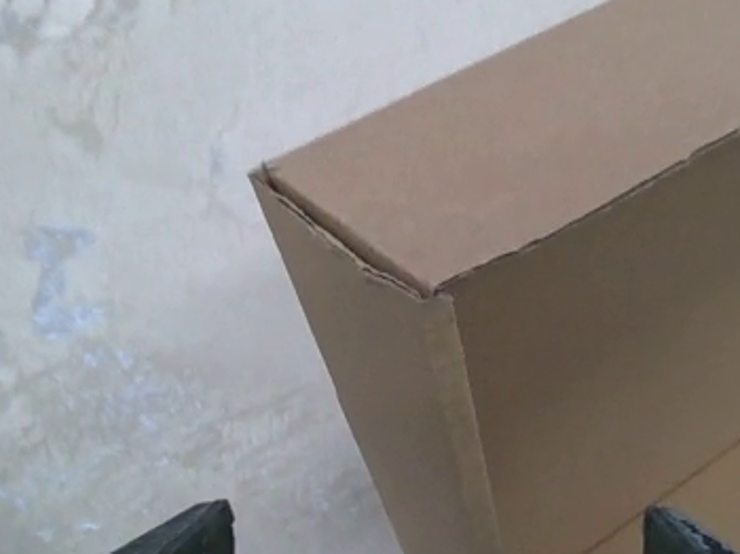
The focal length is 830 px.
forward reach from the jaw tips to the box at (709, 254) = 5 in.
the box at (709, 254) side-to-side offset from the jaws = Right 3 in.
